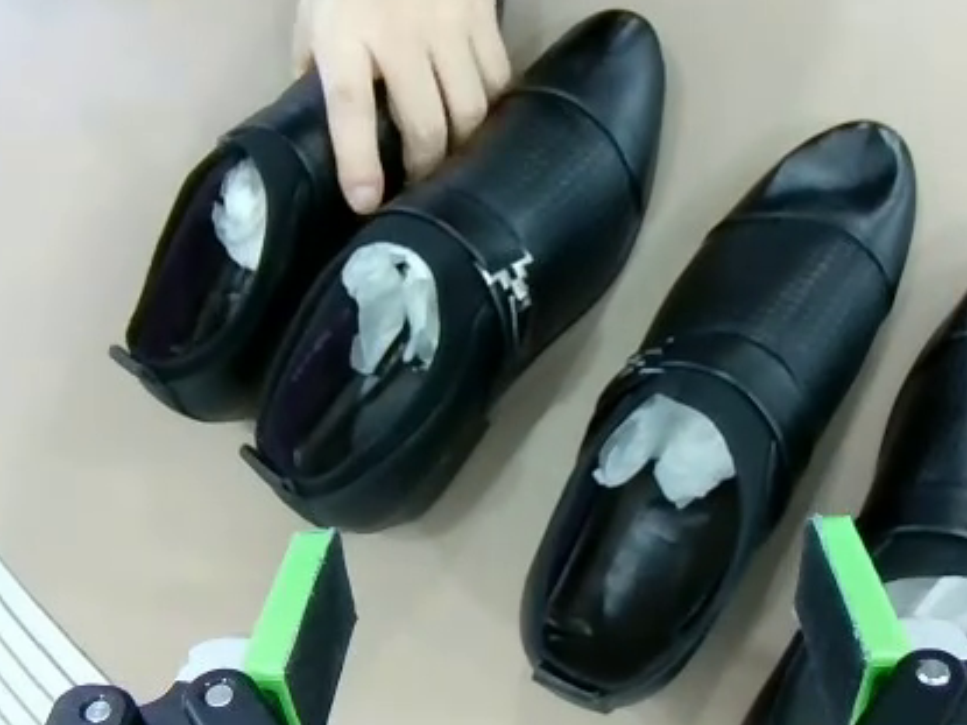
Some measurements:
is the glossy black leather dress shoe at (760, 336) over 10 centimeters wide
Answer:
no
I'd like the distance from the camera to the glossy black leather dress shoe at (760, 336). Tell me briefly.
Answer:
The camera is separated from the glossy black leather dress shoe at (760, 336) by 29.6 centimeters.
